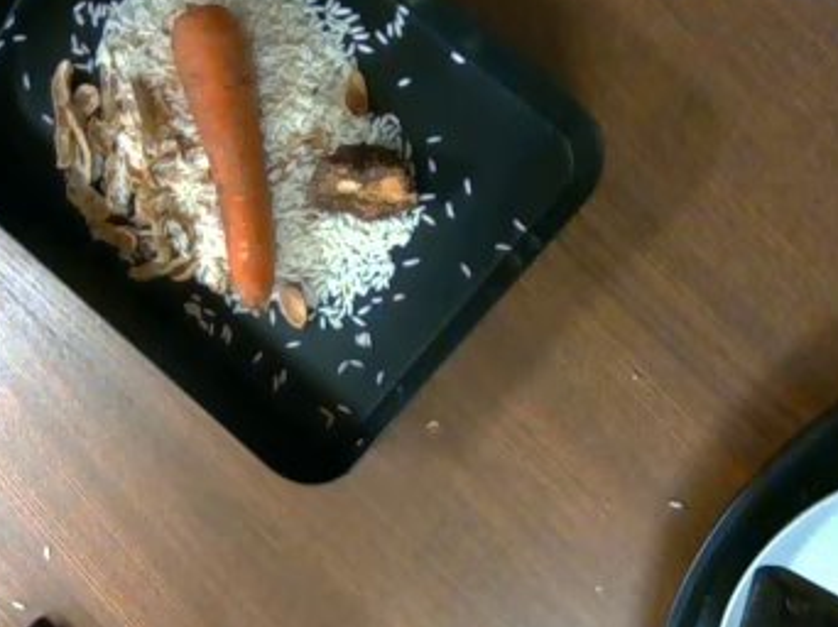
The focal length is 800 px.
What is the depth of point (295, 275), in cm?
35.1
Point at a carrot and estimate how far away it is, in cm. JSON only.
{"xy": [209, 45], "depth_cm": 31.9}
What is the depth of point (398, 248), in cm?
34.2
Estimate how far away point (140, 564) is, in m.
0.405
